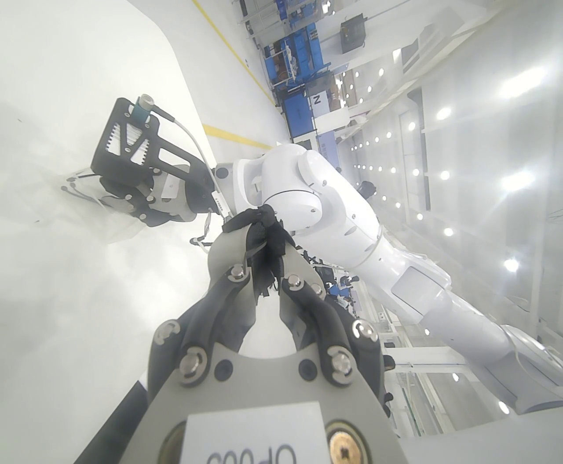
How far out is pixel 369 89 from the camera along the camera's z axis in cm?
581.0

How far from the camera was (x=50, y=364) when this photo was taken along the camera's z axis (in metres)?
0.20

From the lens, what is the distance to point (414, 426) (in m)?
4.14

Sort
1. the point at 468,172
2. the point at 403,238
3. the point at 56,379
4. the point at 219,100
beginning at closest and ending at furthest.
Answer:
1. the point at 56,379
2. the point at 219,100
3. the point at 468,172
4. the point at 403,238

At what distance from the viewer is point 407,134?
212.69 inches

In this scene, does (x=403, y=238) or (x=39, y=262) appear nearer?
(x=39, y=262)

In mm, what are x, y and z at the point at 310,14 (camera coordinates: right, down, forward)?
(815, -4466, 4049)

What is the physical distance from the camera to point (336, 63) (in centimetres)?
463.3

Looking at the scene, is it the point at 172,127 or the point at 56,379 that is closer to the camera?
the point at 56,379

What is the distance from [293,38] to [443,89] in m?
3.46

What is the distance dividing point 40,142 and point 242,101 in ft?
10.42

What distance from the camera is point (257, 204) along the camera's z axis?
253 mm

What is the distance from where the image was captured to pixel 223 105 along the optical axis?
7.351 feet

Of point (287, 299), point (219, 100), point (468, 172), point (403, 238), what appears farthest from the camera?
point (403, 238)

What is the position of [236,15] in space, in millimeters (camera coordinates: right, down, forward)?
(-589, -3735, 3401)

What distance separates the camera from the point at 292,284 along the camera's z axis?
0.09 metres

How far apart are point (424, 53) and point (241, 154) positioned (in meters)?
4.97

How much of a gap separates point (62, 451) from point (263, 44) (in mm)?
5945

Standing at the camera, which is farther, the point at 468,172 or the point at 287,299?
the point at 468,172

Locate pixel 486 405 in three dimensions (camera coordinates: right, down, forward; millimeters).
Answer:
(4256, 3456, 3870)

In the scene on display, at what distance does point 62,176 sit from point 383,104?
7.38 metres

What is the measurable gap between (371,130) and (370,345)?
25.007 feet

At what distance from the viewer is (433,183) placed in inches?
194.14
